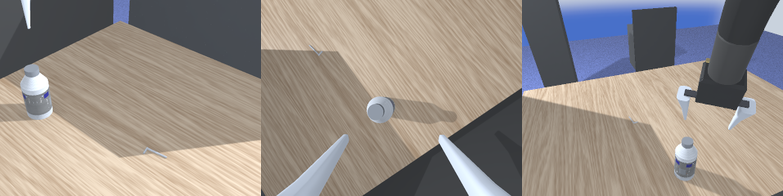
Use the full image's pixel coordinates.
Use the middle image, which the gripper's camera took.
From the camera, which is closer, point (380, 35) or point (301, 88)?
point (380, 35)

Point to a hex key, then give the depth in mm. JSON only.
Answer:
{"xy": [318, 54], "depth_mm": 329}

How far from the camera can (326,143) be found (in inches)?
12.97

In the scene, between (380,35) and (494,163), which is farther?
(380,35)

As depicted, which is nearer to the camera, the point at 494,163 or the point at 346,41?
the point at 494,163

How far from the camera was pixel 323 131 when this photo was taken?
331 mm

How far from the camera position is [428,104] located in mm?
301

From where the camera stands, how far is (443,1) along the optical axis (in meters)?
0.299

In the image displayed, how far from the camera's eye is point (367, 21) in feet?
1.047

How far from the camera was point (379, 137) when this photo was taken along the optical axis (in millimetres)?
314

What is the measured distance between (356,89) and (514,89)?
44.8 centimetres

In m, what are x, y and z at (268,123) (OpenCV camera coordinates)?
(-0.419, 0.086, 0.349)

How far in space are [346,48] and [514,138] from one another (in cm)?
49.2

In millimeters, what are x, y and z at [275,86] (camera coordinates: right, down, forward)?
(-396, -39, 347)

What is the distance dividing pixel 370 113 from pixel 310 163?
1.074 ft

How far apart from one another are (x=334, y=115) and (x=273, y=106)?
22.2cm

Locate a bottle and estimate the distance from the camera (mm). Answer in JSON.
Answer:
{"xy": [379, 110], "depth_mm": 187}

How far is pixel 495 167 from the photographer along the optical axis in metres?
0.198

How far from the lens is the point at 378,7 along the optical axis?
31.6cm
